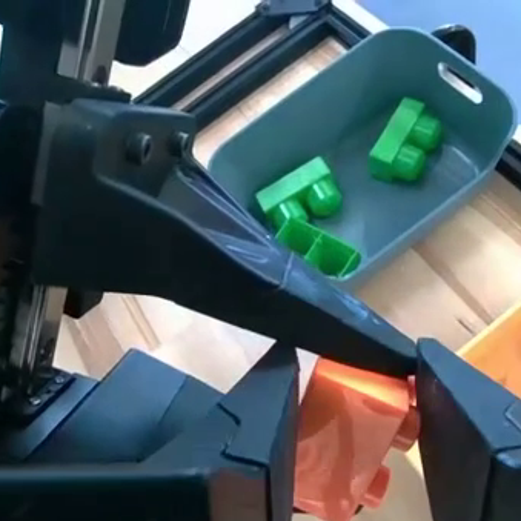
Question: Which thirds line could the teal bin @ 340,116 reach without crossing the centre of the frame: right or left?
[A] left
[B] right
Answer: B

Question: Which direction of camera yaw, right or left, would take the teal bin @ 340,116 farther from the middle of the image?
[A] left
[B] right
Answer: A

